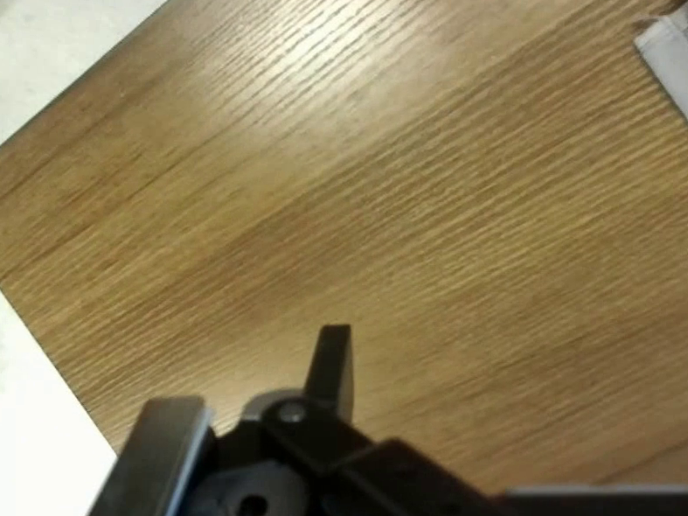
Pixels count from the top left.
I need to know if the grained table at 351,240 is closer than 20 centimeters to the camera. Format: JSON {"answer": false}
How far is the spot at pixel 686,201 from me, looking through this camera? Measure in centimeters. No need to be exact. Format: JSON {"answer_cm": 25}
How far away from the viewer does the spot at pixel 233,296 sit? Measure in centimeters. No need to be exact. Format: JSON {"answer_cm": 33}
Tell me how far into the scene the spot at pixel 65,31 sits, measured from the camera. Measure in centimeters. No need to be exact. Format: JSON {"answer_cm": 110}
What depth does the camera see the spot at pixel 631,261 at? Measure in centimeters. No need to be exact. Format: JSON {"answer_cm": 26}
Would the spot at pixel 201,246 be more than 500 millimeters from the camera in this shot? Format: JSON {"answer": false}
